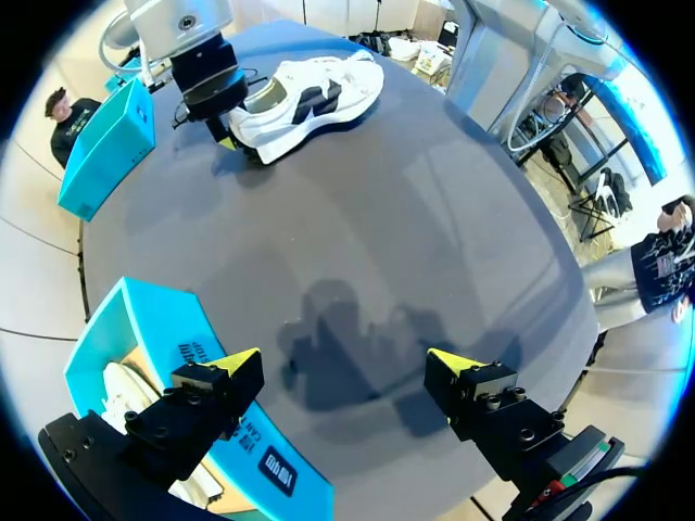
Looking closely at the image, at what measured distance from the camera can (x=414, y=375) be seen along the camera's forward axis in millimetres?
272

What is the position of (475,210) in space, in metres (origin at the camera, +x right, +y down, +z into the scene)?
(0.214, -0.092, 0.329)

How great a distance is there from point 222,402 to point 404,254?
0.929 feet

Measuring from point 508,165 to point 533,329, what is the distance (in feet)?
1.076

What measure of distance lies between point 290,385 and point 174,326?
16.3 cm

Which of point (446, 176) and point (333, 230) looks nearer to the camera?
point (333, 230)

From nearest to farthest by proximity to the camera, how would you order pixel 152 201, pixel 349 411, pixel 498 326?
pixel 349 411 → pixel 498 326 → pixel 152 201

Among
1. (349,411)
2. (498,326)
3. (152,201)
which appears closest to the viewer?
(349,411)

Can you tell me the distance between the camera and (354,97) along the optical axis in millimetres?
312

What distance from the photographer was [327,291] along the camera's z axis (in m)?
0.294

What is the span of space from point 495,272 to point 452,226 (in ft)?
0.340

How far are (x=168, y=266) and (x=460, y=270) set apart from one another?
1.497 feet

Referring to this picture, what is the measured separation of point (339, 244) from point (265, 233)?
10.6 centimetres

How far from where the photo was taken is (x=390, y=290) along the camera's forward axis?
29.7 centimetres

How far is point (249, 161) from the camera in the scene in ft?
1.107

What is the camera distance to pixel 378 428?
0.254 meters

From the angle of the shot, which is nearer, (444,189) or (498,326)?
(498,326)

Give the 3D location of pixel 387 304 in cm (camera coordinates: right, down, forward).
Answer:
(5.4, 5.0, 29.3)

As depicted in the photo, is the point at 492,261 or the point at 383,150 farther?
the point at 383,150

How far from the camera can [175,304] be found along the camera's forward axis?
0.224m

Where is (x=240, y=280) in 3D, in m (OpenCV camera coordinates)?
(-0.145, 0.020, 0.294)

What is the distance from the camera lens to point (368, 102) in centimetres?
33.1

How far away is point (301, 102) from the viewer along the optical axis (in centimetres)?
26.9
